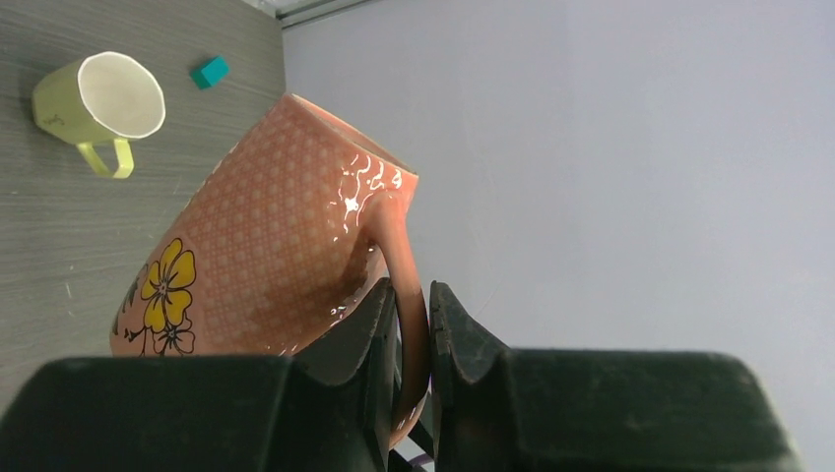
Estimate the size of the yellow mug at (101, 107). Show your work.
Real span ≈ 10.8 cm
Opposite edges: (72, 143), (138, 63)
Span in the image = √((138 − 72)² + (143 − 63)²) = 104 px
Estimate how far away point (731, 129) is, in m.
0.559
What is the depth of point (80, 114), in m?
0.396
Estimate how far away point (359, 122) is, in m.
0.779
